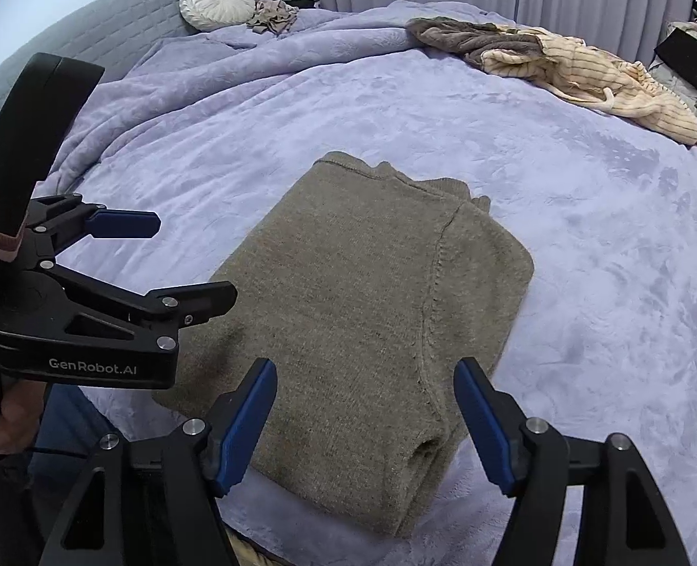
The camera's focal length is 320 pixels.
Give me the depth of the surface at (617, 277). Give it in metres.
The camera depth at the surface at (617, 277) is 0.223 meters.
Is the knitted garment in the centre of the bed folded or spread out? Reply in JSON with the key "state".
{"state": "folded"}
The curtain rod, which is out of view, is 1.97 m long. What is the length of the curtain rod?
The curtain rod is 1.97 m long.
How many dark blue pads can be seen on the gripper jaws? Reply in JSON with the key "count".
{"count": 3}
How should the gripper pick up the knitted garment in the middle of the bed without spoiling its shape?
Grip it gently through all its layers and lift it slowly, so the knit doesn't stretch or come unfolded.
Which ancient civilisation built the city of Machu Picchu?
Machu Picchu was built by the Inca civilisation.
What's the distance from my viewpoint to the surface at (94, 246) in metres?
The surface at (94, 246) is at a depth of 0.335 meters.
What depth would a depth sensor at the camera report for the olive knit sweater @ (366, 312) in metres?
The distance from the camera to the olive knit sweater @ (366, 312) is 0.198 meters.
